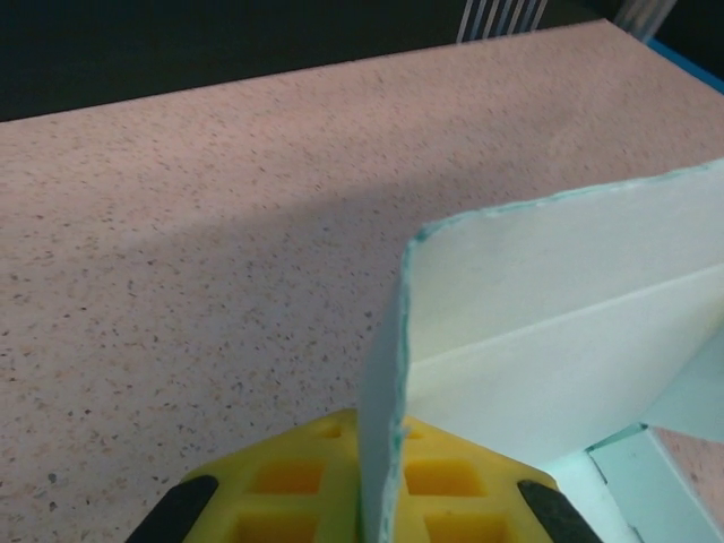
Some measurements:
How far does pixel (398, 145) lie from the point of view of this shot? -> 36.0 centimetres
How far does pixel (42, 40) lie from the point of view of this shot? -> 29.4 centimetres
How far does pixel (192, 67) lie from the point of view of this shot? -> 35.6 centimetres
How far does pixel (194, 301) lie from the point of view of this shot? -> 25.3 centimetres
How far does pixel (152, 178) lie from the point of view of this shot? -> 30.5 centimetres
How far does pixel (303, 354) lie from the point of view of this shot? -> 24.2 centimetres
